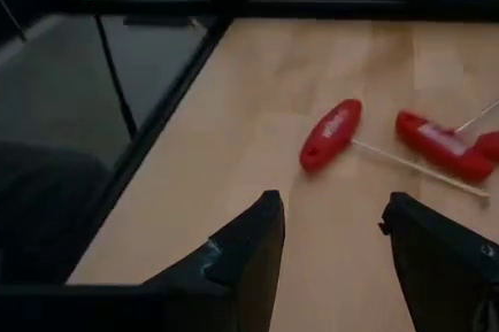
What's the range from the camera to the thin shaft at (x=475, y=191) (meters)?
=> Around 0.244 meters
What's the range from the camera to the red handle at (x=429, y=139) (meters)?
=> Around 0.263 meters
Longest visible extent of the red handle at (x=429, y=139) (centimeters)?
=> Around 7.4 centimeters
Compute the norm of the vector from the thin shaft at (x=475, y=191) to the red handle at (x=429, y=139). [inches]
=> Around 1.8 inches
